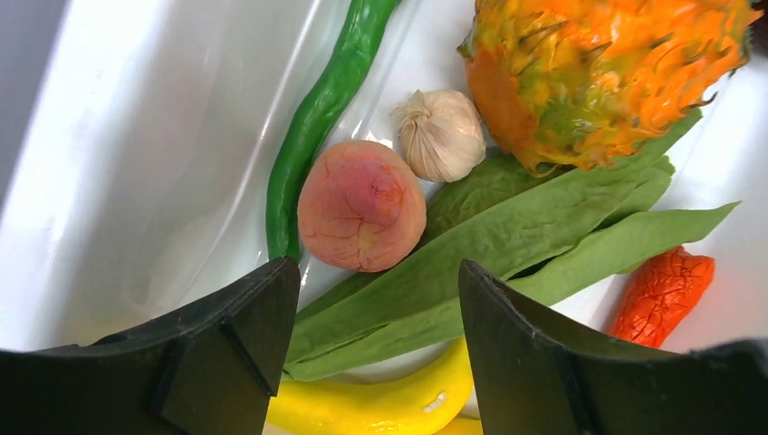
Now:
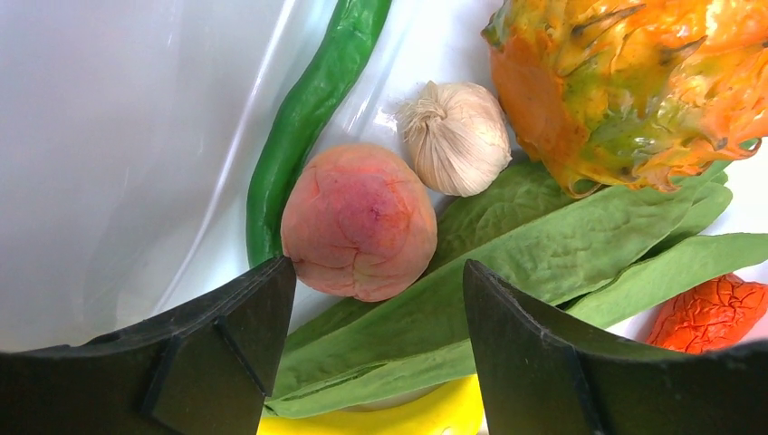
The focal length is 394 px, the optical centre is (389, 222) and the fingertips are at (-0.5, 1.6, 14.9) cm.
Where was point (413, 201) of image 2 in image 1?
[405, 182]
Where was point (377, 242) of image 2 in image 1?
[377, 213]
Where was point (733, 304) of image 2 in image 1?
[683, 273]
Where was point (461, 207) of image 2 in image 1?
[447, 194]
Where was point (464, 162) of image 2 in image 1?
[446, 151]
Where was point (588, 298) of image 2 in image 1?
[554, 262]
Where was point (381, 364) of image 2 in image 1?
[383, 325]
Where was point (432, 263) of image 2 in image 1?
[423, 238]
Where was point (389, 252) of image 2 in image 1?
[387, 221]
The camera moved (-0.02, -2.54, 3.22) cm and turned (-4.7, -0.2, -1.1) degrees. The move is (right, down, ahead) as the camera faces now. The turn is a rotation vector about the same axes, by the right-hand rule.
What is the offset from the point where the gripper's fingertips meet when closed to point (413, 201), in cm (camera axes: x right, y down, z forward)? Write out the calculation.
Match in image 1: (405, 182)
Lens distortion: small
Without the rotation = (405, 182) rotated by (4.7, 0.2, 1.1) degrees = (408, 149)
Parallax in y = 149 - 201 = -52 px
Pixels from centre = 149 - 222 = -73 px
Depth = (focal length · move down - pixels from centre · move ahead) / parallax = (394 · (-2.54) - (-73) · 3.22) / (-52) = (-1000.76 - (-235.06)) / (-52) = -765.7 / (-52) = 14.7 cm
Right of the camera = (x - centre x) · depth / focal length = (413 - 389) · 14.7 / 394 = 0.9 cm
Down from the camera = (y - centre y) · depth / focal length = (201 - 222) · 14.7 / 394 = -0.8 cm
Offset = (right, down, depth) - fingertips = (0.9, -0.8, 14.7) - (-0.5, 1.6, 14.9) = (1.4, -2.4, -0.2) cm
Is that point where the fingertips would close? no
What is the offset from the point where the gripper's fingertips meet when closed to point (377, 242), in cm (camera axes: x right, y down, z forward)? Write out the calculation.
Match in image 1: (377, 213)
Lens distortion: small
Without the rotation = (377, 213) rotated by (4.7, 0.2, 1.1) degrees = (379, 180)
Parallax in y = 180 - 242 = -62 px
Pixels from centre = 180 - 222 = -42 px
Depth = (focal length · move down - pixels from centre · move ahead) / parallax = (394 · (-2.54) - (-42) · 3.22) / (-62) = (-1000.76 - (-135.24)) / (-62) = -865.52 / (-62) = 14.0 cm
Right of the camera = (x - centre x) · depth / focal length = (377 - 389) · 14.0 / 394 = -0.4 cm
Down from the camera = (y - centre y) · depth / focal length = (242 - 222) · 14.0 / 394 = 0.7 cm
Offset = (right, down, depth) - fingertips = (-0.4, 0.7, 14.0) - (-0.5, 1.6, 14.9) = (0.1, -0.9, -0.9) cm
Is that point where the fingertips would close? maybe
